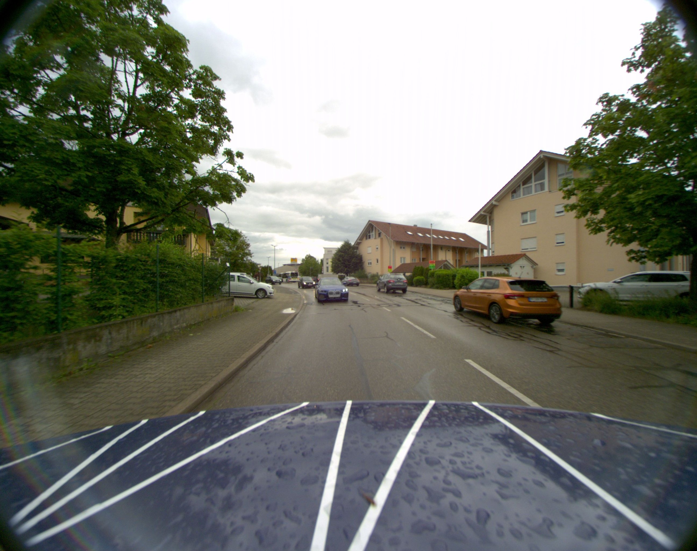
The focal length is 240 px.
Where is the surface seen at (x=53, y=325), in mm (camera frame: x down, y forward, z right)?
(770, 4014, -4868)

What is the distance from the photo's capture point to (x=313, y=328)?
25.9ft

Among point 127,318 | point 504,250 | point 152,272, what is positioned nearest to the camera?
point 127,318

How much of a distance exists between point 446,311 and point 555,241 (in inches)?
790

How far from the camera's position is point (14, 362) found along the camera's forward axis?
10.0ft

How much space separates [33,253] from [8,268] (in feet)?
2.64

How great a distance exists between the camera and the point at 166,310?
21.1 feet

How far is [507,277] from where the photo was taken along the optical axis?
807 inches

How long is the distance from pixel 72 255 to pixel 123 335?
160 centimetres

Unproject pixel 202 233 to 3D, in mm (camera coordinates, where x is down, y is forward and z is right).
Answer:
(-2030, 11095, -6696)

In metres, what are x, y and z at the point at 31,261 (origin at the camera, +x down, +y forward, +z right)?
(-0.25, 3.72, -4.84)

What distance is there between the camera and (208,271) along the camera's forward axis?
8936mm

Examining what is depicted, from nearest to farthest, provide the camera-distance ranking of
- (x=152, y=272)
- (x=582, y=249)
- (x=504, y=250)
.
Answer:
(x=152, y=272)
(x=582, y=249)
(x=504, y=250)

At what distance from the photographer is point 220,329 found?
760 cm

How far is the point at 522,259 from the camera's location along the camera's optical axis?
74.6ft

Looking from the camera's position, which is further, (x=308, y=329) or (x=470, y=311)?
(x=470, y=311)

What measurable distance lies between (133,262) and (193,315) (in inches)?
85.5

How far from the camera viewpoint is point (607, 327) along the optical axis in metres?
7.35

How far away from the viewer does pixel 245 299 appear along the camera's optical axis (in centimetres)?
1563

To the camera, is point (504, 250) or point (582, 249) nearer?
point (582, 249)

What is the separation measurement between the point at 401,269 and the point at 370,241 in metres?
16.0

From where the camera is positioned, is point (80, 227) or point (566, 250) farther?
point (566, 250)

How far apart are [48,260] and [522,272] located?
28.3m
